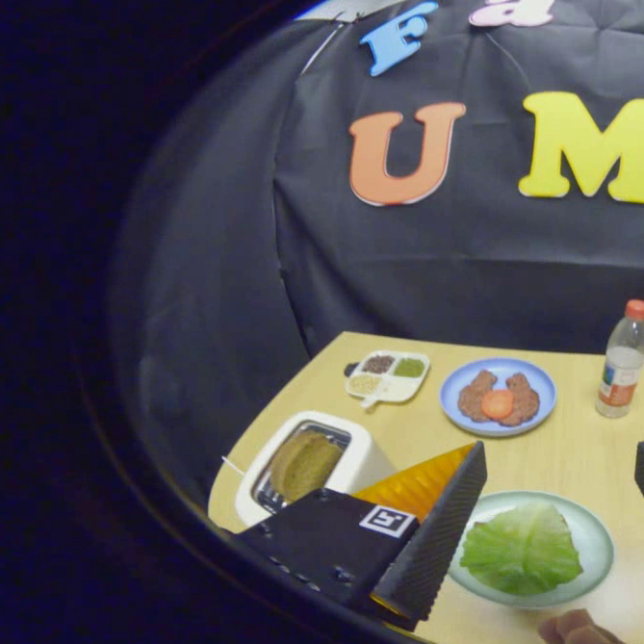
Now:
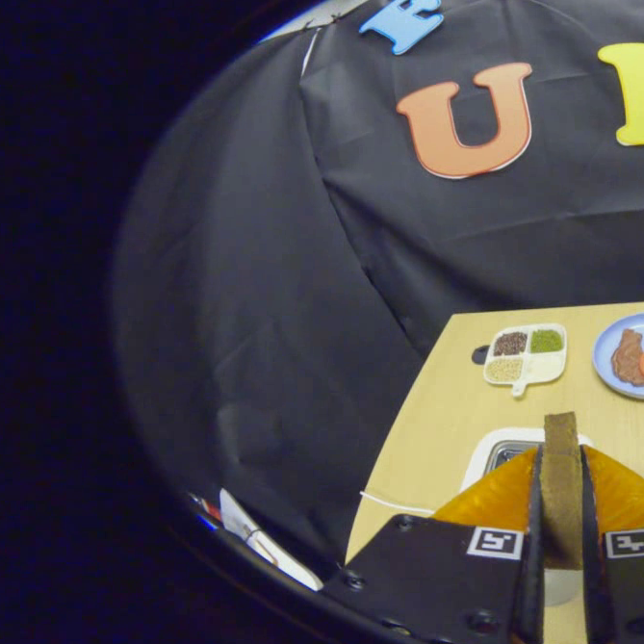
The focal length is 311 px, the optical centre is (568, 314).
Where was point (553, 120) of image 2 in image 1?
[468, 163]
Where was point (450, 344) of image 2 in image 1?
[331, 355]
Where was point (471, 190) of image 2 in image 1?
[383, 217]
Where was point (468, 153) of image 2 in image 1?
[389, 183]
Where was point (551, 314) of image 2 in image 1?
[425, 346]
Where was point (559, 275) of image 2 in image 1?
[442, 313]
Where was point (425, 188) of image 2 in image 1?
[348, 208]
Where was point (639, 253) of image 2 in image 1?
[520, 302]
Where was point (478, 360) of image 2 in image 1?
[347, 373]
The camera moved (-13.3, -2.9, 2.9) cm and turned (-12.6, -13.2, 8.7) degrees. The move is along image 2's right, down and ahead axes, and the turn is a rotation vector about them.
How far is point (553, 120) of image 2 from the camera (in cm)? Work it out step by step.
In image 1: (468, 163)
Lens distortion: too large to triangulate
Estimated depth ≈ 52.4 cm
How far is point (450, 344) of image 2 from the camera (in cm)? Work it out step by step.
In image 1: (331, 355)
Lens distortion: too large to triangulate
Estimated depth ≈ 64.1 cm
